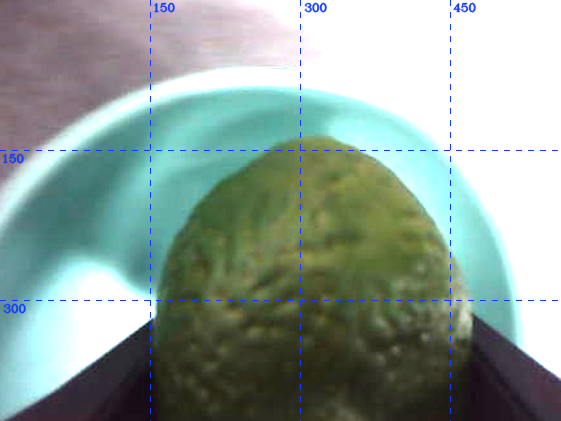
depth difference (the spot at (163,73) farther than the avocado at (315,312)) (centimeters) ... 8.7
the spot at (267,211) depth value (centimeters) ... 8.6
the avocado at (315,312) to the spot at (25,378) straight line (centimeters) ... 9.0
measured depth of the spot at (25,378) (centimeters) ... 13.8
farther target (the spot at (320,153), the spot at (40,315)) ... spot at (40,315)
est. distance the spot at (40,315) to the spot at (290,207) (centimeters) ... 8.3
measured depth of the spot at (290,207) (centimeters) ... 8.5
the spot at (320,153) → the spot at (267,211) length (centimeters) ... 1.6
